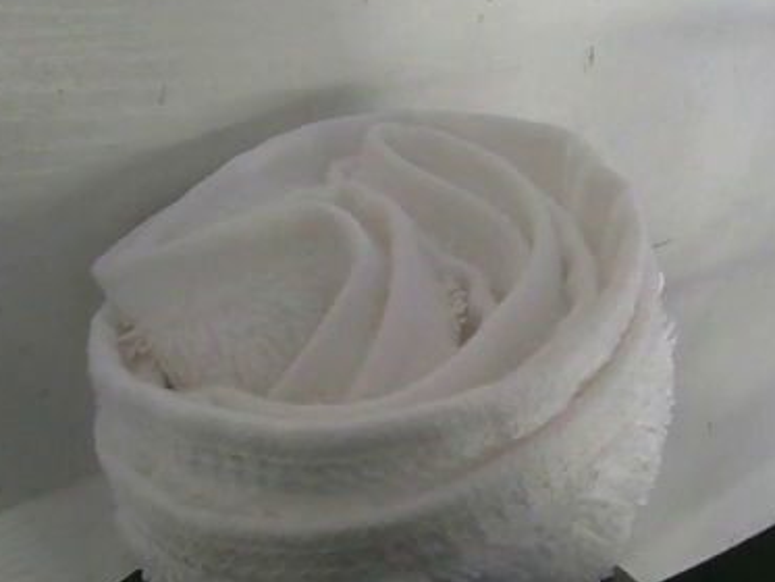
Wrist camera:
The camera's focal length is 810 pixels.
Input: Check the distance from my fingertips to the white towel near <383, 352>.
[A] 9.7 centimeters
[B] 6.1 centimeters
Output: B
